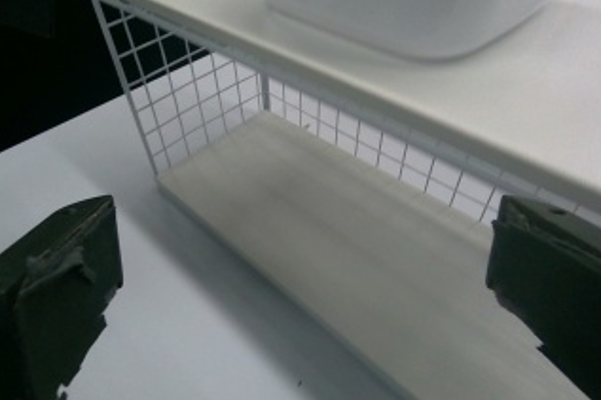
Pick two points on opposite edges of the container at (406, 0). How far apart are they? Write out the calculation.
Actual size ~ 11.2 cm
Opposite edges: (279, 11), (535, 11)
Size in the image = 535 - 279 = 256 px
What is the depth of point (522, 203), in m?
0.085
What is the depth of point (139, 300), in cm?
32.9
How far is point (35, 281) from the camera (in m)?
0.060
